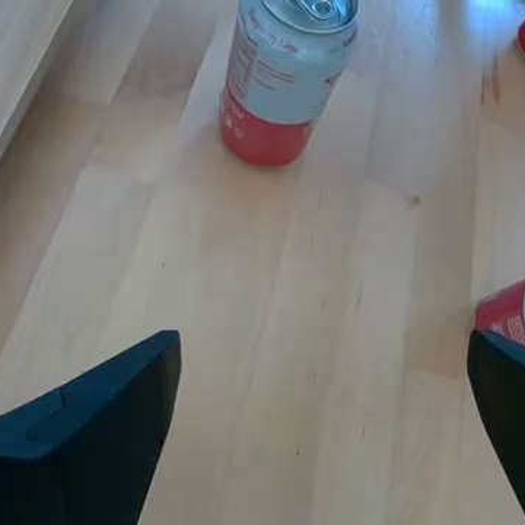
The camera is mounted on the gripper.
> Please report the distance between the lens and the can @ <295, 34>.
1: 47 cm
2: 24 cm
2
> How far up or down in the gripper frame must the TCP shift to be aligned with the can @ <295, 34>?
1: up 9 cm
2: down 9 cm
1
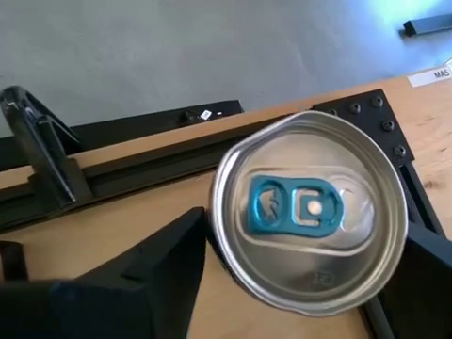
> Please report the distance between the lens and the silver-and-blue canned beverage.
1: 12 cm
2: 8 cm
2
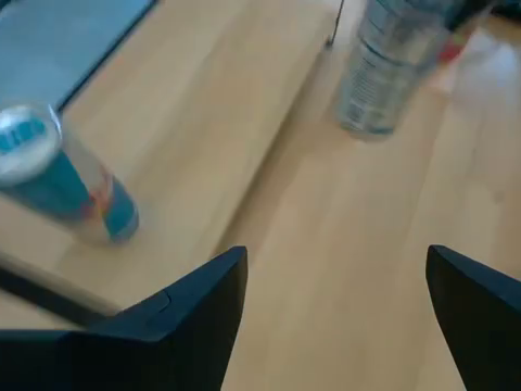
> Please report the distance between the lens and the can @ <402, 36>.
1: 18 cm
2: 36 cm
1
